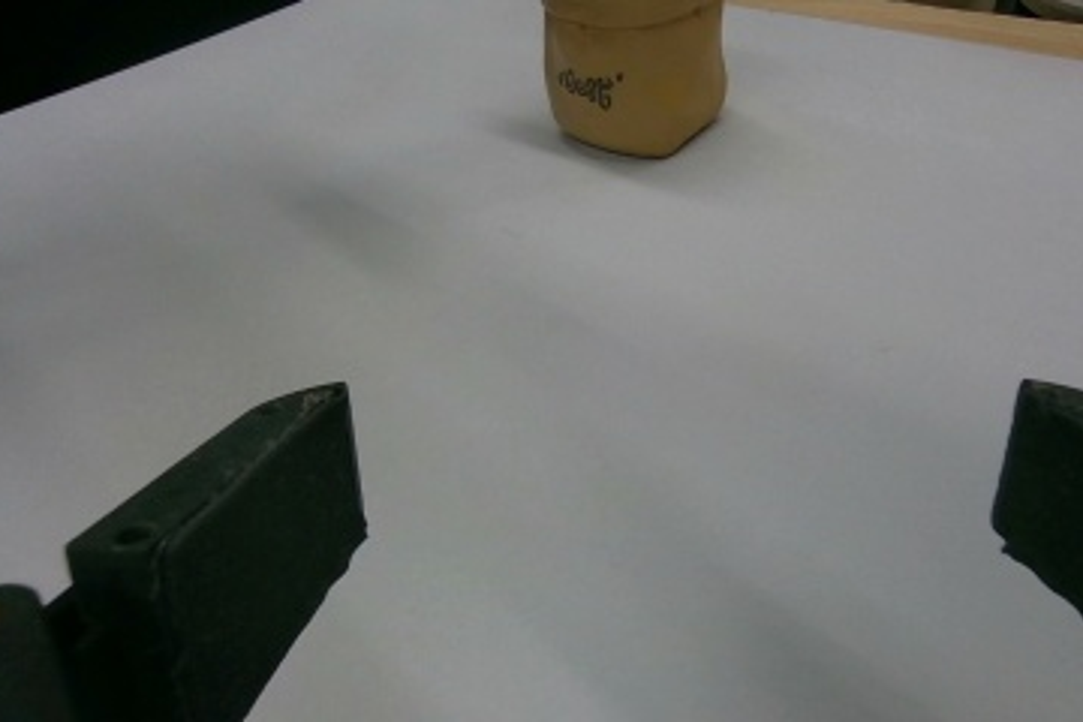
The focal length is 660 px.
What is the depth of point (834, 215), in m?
0.249
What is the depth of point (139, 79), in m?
0.487
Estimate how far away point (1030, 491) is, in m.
0.084
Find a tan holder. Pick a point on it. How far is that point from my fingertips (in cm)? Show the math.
Where the fingertips would meet: pixel (667, 398), depth ≈ 11.2 cm
Tan holder: pixel (633, 76), depth ≈ 27.0 cm
Ahead = object depth - fingertip depth = 27.0 - 11.2 = 15.8 cm
Right of the fingertips ≈ -0.2 cm
Down from the fingertips ≈ -12.4 cm
Total distance = √(ahead² + right² + down²) = √(15.8² + (-0.2)² + (-12.4)²) = 20.1 cm
